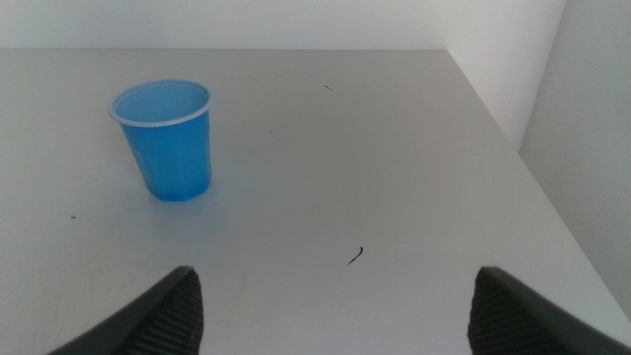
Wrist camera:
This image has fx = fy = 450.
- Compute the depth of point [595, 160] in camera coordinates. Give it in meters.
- It's roughly 0.546 m from the lens.
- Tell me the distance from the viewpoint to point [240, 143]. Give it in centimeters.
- That's 42.2 cm.
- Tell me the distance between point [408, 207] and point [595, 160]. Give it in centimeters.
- About 33.3 cm apart.
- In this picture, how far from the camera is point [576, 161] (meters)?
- Close to 0.585 m.
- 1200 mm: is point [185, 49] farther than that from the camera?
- no
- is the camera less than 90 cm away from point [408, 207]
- yes
